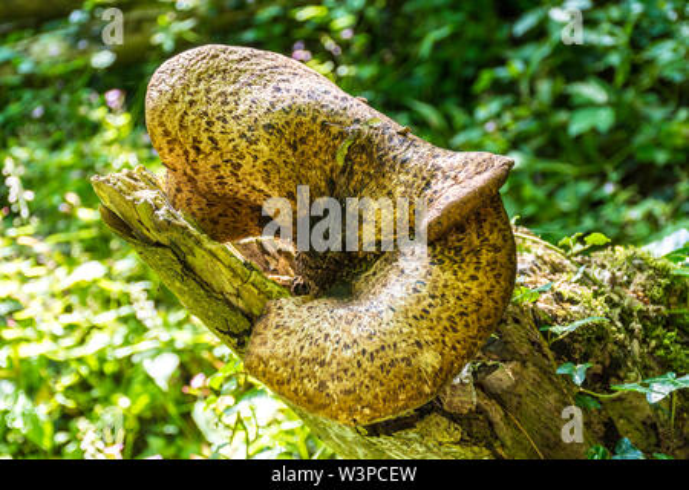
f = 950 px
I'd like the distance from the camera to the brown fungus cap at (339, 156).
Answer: approx. 22.7 in
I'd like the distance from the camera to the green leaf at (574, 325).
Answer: approx. 24.1 in
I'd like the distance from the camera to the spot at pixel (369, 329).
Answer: approx. 20.7 in
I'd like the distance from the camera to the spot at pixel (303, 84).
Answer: approx. 23.2 in
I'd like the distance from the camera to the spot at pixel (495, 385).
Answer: approx. 24.4 in
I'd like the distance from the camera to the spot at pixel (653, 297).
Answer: approx. 28.2 in
